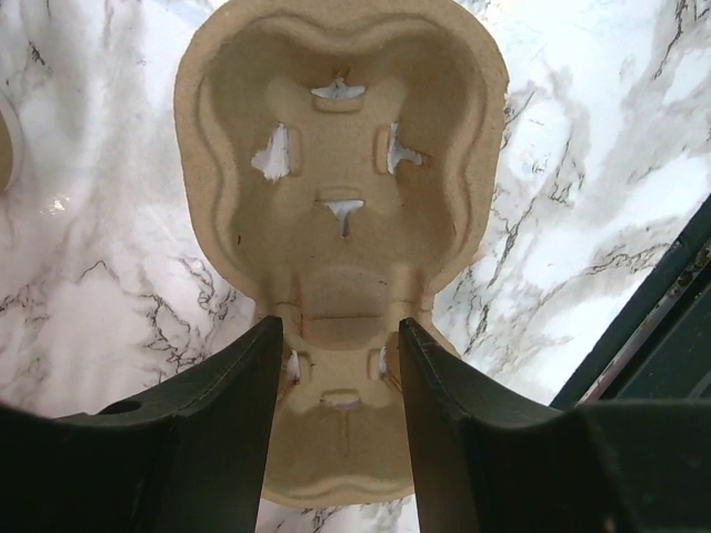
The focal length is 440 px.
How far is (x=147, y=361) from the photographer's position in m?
0.220

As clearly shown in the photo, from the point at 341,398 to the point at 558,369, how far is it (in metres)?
0.127

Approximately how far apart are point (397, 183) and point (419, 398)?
0.111 metres

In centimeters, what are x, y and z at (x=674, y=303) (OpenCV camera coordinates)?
(17.4, 1.8, 23.6)

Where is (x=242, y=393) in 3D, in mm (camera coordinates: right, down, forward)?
(-26, 27, 96)

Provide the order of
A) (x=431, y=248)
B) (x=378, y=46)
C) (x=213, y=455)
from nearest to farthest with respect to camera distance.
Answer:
(x=213, y=455) → (x=378, y=46) → (x=431, y=248)

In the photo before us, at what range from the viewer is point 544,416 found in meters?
0.066

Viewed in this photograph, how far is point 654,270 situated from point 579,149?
8.4cm

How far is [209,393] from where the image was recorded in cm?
8.2

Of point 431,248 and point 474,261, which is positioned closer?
point 431,248

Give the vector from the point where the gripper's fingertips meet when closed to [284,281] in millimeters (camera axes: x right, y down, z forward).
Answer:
(-22, -15, 21)

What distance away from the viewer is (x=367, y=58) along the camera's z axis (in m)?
0.142

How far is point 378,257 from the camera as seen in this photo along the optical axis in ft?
0.573

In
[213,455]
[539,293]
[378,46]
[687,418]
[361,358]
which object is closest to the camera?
[687,418]

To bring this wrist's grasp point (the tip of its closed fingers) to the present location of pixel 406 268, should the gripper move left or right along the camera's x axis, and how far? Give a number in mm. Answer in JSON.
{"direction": "right", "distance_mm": 25}

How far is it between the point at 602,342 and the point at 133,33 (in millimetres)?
267

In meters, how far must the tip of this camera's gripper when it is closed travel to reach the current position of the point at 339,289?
0.023

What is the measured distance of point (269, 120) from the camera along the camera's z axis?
0.170 meters

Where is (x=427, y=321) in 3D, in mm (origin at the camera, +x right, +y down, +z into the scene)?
(27, 20, 173)

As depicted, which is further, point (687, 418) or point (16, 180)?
point (16, 180)

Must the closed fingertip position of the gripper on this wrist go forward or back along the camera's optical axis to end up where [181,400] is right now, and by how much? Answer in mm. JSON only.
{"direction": "back", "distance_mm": 71}

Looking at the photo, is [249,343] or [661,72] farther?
[661,72]

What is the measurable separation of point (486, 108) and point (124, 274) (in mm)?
169

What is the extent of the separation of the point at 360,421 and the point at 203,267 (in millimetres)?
103

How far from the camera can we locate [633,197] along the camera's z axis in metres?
0.204

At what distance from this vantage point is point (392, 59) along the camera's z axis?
148mm

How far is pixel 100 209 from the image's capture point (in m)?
0.186
